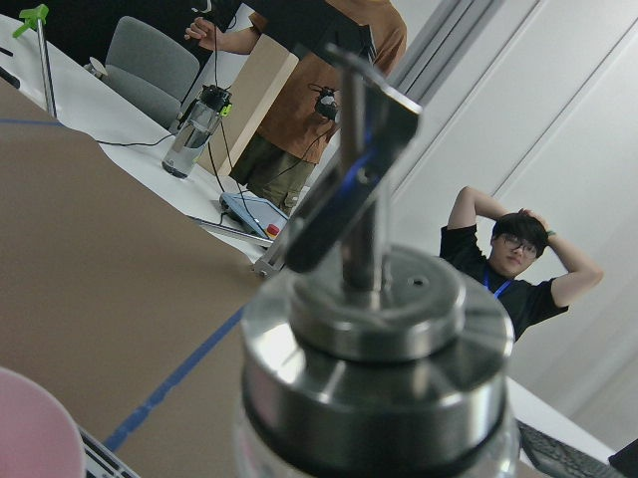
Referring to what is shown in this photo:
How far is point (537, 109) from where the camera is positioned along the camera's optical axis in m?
2.31

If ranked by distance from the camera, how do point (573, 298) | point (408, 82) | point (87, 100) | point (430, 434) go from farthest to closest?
point (573, 298), point (87, 100), point (408, 82), point (430, 434)

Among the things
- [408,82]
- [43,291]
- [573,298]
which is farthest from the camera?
[573,298]

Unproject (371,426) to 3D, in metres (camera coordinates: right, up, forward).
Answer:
(0.015, -0.055, 0.134)

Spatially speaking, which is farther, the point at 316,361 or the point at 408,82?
the point at 408,82

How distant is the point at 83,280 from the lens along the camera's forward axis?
426 millimetres

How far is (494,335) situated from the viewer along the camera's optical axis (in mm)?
158

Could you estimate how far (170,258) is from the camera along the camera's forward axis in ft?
1.81

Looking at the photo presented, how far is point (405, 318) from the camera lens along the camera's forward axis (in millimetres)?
147

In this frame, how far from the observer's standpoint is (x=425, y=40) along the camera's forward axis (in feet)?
1.80

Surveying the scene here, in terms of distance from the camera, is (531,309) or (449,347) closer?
(449,347)

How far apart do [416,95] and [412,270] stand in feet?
1.44

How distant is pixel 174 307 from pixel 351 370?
0.37 meters

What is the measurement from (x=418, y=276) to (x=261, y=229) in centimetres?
88.5

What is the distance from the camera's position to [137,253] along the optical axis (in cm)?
52.0

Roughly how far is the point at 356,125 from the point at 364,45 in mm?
1130

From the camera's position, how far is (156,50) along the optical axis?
2262 millimetres

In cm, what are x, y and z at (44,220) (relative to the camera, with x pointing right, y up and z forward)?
(-27.9, 1.7, 46.6)

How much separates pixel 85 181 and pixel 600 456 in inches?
53.70

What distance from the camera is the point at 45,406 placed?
0.873ft

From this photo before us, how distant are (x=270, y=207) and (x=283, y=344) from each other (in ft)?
3.64

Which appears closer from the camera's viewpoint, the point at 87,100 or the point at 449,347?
the point at 449,347

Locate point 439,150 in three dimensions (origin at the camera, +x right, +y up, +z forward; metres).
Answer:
(0.623, 0.455, 2.417)
